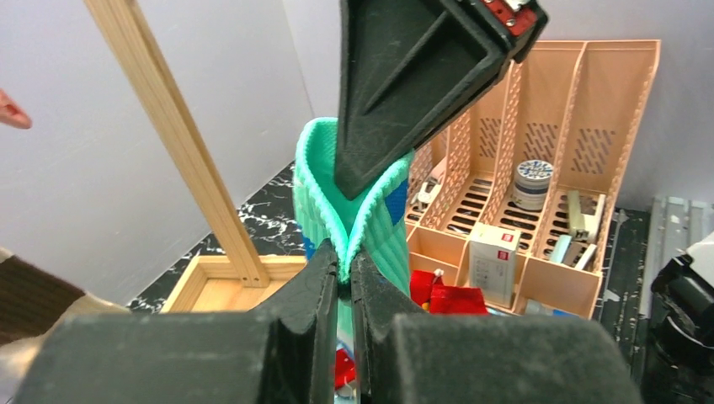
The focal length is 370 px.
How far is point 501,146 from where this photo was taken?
580 millimetres

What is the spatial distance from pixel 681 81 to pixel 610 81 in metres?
0.086

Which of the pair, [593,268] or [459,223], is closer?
[593,268]

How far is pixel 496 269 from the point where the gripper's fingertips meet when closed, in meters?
0.364

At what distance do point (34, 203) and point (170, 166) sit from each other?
214mm

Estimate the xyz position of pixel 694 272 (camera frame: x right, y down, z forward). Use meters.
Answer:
(0.336, 0.065, 0.351)

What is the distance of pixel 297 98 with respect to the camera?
90.9 centimetres

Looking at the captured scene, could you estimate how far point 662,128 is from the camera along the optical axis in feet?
1.796

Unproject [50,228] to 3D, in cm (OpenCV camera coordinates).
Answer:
(-46.0, 3.5, 55.2)

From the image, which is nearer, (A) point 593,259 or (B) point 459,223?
(A) point 593,259

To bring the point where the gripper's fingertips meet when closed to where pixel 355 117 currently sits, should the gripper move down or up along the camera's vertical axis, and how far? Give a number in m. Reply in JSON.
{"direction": "up", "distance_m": 0.053}

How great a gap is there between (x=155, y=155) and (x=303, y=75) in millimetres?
408

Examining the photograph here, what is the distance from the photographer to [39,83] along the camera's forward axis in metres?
0.506

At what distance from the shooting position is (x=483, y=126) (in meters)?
0.675

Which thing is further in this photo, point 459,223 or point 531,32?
point 459,223

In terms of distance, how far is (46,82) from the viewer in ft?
1.678

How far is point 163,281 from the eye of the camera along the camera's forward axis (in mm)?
698

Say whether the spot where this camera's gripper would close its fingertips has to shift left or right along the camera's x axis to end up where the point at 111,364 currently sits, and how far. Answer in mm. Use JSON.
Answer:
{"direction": "left", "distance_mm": 18}

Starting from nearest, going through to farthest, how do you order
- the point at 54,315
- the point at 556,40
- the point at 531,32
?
the point at 531,32, the point at 54,315, the point at 556,40

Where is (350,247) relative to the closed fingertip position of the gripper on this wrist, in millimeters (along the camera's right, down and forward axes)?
(2, -3, -26)

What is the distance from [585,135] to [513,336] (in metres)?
0.673

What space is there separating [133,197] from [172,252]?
13.9cm

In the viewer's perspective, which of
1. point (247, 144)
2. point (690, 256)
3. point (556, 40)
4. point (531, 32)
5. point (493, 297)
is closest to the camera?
point (531, 32)

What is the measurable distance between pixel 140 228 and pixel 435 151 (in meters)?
0.591

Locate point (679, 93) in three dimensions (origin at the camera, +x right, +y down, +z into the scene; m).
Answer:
(0.465, -0.158, 0.508)

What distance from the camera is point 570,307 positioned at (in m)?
0.480

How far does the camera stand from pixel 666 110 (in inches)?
20.85
